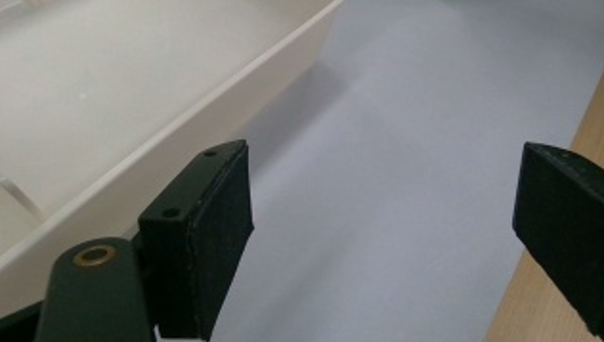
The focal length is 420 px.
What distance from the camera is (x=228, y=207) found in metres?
0.089

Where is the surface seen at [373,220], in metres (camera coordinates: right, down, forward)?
(0.032, 0.022, 0.184)

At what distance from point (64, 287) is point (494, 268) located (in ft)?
0.556

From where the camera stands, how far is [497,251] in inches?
7.29

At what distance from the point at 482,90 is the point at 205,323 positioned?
222 millimetres

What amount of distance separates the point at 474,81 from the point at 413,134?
6.8 cm

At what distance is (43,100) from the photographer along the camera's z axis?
0.189m

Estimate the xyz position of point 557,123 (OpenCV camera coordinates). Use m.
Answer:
(0.157, -0.029, 0.239)

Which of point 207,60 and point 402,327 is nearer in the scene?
point 402,327

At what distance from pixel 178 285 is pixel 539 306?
182mm

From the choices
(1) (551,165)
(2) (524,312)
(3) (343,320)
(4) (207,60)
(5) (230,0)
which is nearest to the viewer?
(1) (551,165)

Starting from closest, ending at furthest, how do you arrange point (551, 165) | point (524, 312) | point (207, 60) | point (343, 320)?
point (551, 165) → point (343, 320) → point (524, 312) → point (207, 60)

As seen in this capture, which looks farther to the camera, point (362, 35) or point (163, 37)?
point (362, 35)

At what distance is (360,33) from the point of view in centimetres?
25.0

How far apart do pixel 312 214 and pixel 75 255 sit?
4.55 inches

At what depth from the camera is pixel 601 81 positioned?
0.298 metres

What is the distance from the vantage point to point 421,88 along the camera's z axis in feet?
0.765

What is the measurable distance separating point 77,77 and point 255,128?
0.275 ft

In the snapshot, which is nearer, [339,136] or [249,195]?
[249,195]

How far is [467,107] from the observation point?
23.2 centimetres

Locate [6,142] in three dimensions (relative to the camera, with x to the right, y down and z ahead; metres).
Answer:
(-0.118, -0.012, 0.177)

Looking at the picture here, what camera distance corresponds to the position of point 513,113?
236 millimetres

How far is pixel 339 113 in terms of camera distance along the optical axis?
21.3 centimetres
